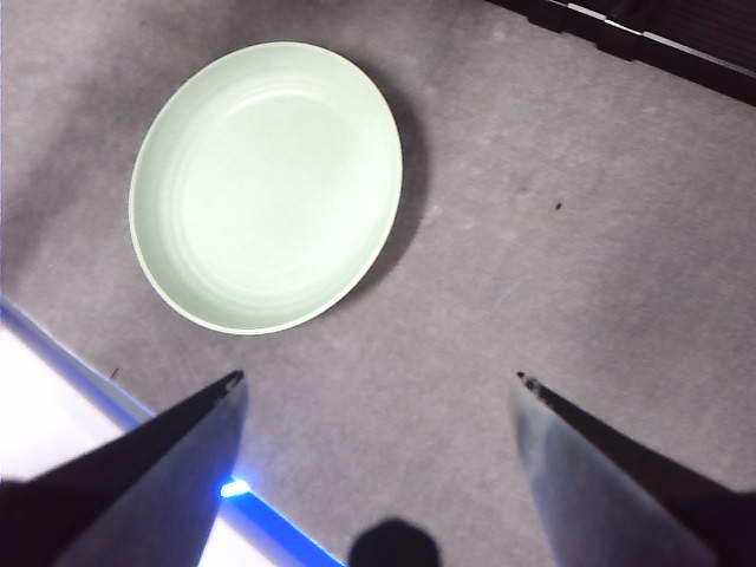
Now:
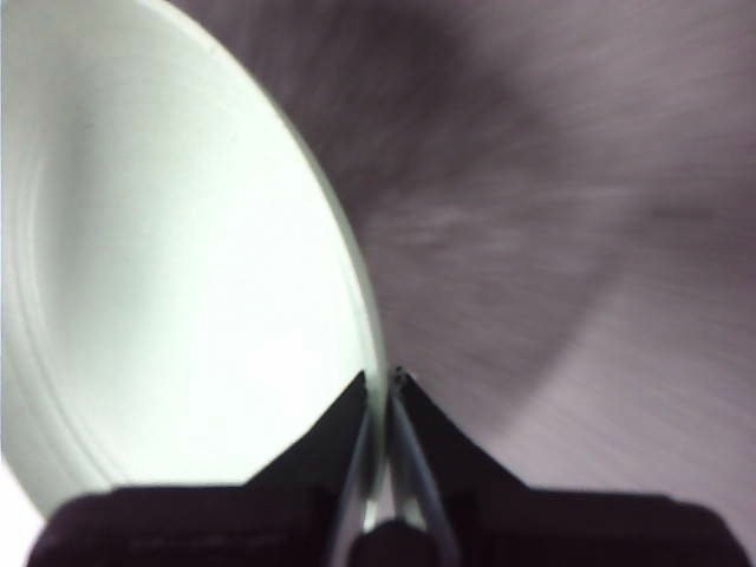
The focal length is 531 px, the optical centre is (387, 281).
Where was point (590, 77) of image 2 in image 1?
[518, 137]
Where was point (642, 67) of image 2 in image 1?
[543, 134]
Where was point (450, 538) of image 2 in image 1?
on the gripper
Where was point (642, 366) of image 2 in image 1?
[548, 289]
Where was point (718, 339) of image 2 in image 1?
[587, 271]
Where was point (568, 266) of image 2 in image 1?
[508, 234]
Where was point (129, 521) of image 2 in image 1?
on the gripper
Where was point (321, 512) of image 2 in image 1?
on the gripper
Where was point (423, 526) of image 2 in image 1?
on the gripper
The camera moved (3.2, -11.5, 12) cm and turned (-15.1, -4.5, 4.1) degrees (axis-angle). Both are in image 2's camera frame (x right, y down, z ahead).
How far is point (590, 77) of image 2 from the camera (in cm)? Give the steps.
Same point in image 1: (518, 137)
Lens distortion: small
Without the rotation = (518, 137) rotated by (15.1, 4.5, -4.1) degrees = (565, -47)
Disparity in y = -47 - 77 = -124 px
Pixels from centre = -47 - 281 = -328 px
Depth = (focal length * move down - pixels from centre * move ahead) / disparity = (531 * (-11.5) - (-328) * 12) / (-124) = (-6106.5 - (-3936)) / (-124) = -2170.5 / (-124) = 17.5 cm
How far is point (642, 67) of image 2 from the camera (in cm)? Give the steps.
Same point in image 1: (543, 134)
Lens distortion: small
Without the rotation = (543, 134) rotated by (15.1, 4.5, -4.1) degrees = (594, -55)
Disparity in y = -55 - 67 = -122 px
Pixels from centre = -55 - 281 = -336 px
Depth = (focal length * move down - pixels from centre * move ahead) / disparity = (531 * (-11.5) - (-336) * 12) / (-122) = (-6106.5 - (-4032)) / (-122) = -2074.5 / (-122) = 17.0 cm
